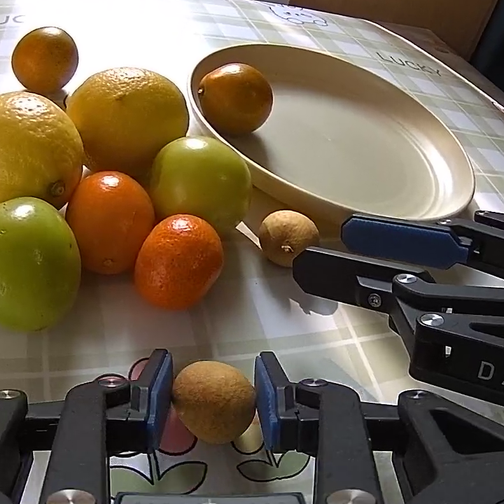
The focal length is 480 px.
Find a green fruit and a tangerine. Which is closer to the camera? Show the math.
Green fruit: pixel (16, 257), depth ≈ 14.8 cm
Tangerine: pixel (179, 263), depth ≈ 17.3 cm
Depths: 14.8 < 17.3
Answer: green fruit
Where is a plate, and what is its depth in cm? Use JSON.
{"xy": [345, 142], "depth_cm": 31.3}
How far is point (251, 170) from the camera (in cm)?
23.0
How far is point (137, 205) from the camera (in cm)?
18.7
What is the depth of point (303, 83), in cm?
35.5
